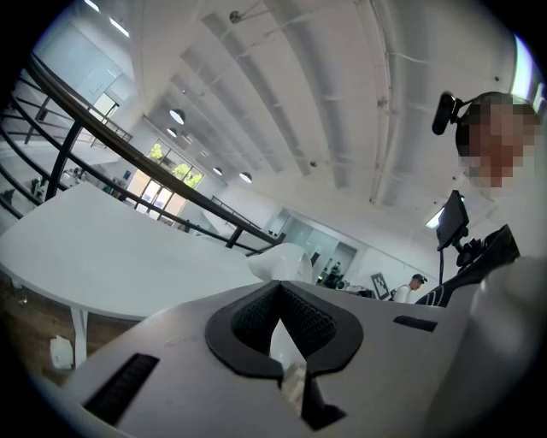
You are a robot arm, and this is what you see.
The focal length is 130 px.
Pixel [362, 145] lies at roughly 2.08 metres from the camera.
The mug near [286, 260] lies at roughly 0.17 metres from the camera.
In terms of distance to the camera, between pixel [363, 210] and pixel [265, 201] the larger belongs to pixel [265, 201].
Of pixel [368, 168] and pixel [258, 134], the one sitting further away is pixel [258, 134].
Of the pair pixel [165, 295] and pixel [341, 139], the one farther out is pixel [341, 139].
